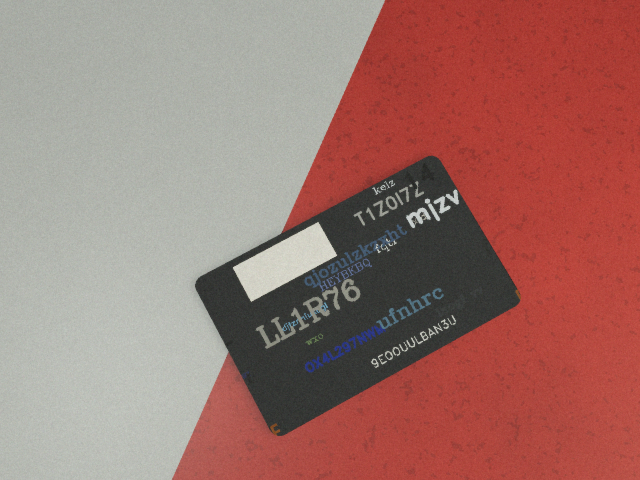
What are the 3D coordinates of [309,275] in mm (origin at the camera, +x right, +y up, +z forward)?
(-3, -11, 291)

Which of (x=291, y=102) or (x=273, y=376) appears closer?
(x=273, y=376)

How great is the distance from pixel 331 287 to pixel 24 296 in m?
0.09

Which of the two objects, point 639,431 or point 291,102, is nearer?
point 639,431

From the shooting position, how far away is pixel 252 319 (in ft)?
0.94

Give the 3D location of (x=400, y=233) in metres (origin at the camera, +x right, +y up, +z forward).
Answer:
(0.025, 0.002, 0.294)

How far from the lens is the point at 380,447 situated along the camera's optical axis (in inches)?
11.07

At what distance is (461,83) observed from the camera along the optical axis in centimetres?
30.7

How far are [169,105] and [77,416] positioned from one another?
3.95 inches

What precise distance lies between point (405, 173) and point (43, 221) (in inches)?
4.46

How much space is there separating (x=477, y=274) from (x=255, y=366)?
0.239 ft

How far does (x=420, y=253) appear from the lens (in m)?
0.29

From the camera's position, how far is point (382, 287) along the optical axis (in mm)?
290

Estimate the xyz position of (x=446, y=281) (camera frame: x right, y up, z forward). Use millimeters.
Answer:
(39, -13, 291)

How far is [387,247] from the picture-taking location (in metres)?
0.29

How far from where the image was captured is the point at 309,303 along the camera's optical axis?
0.948 feet

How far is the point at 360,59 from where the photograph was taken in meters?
0.31

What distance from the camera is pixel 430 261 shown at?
0.29 meters

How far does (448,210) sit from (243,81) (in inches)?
3.04

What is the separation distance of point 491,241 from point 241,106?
90mm
